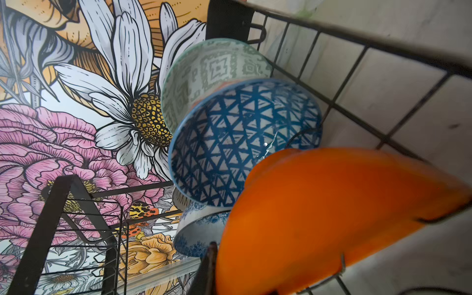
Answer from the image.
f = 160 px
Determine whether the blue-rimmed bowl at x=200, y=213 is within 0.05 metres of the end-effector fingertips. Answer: nope
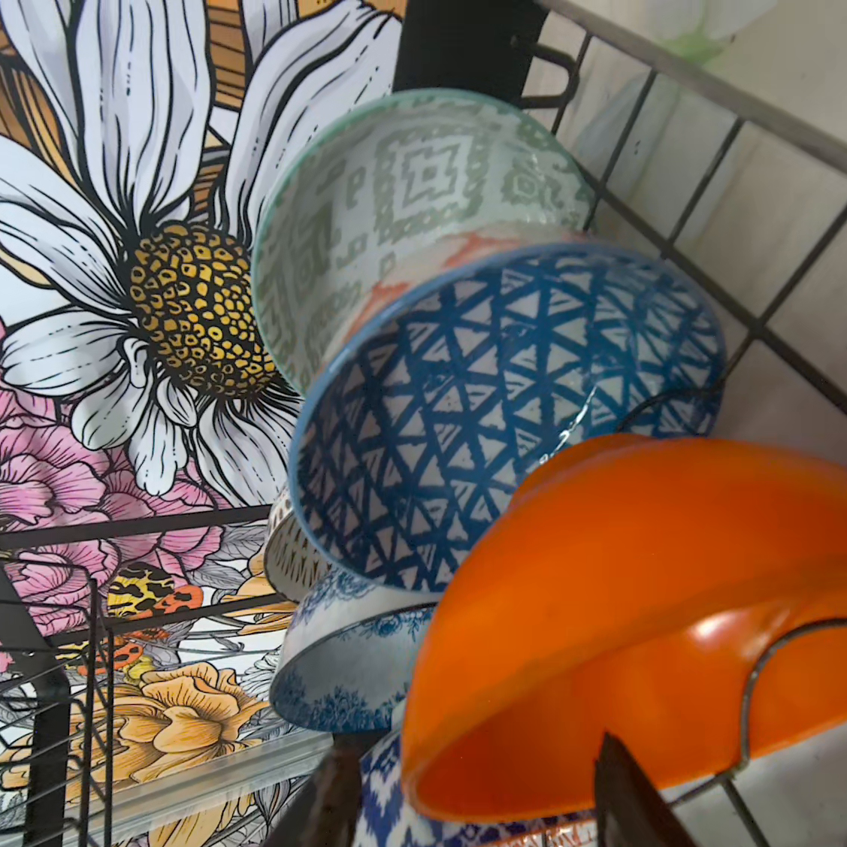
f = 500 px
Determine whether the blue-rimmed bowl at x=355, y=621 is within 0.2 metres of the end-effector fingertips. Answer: yep
